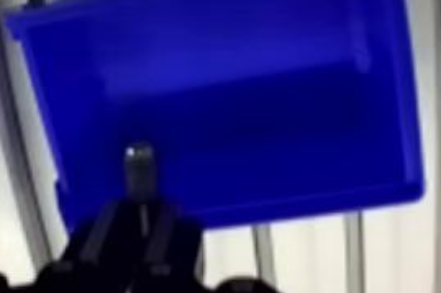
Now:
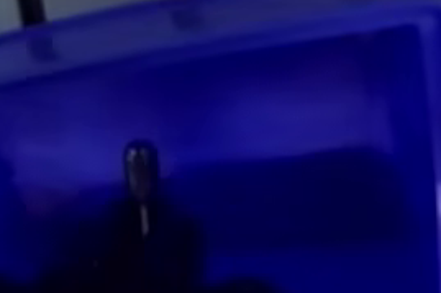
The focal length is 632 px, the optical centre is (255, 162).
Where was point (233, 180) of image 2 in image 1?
[263, 87]
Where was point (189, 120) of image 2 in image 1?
[235, 45]
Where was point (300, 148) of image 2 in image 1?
[308, 63]
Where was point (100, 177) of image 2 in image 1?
[171, 87]
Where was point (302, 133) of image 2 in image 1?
[309, 53]
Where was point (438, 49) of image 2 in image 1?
out of view
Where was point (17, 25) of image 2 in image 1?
out of view
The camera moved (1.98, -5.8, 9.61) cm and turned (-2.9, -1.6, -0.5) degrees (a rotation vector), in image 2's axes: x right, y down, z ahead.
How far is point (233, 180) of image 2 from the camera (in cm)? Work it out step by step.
Match in image 1: (263, 87)
Lens distortion: small
Corrected for the turn = (263, 87) rotated by (2.9, 1.6, 0.5) degrees = (282, 54)
Shift in y = 54 - 180 = -126 px
Pixels from centre = 54 - 162 = -108 px
Depth = (focal length * move down - pixels from centre * move ahead) / shift = (632 * (-5.8) - (-108) * 9.61) / (-126) = (-3665.6 - (-1037.88)) / (-126) = -2627.72 / (-126) = 20.9 cm
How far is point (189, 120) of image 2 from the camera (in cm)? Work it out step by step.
Match in image 1: (235, 45)
Lens distortion: small
Corrected for the turn = (235, 45) rotated by (2.9, 1.6, 0.5) degrees = (254, 12)
Shift in y = 12 - 120 = -108 px
Pixels from centre = 12 - 162 = -150 px
Depth = (focal length * move down - pixels from centre * move ahead) / shift = (632 * (-5.8) - (-150) * 9.61) / (-108) = (-3665.6 - (-1441.5)) / (-108) = -2224.1 / (-108) = 20.6 cm
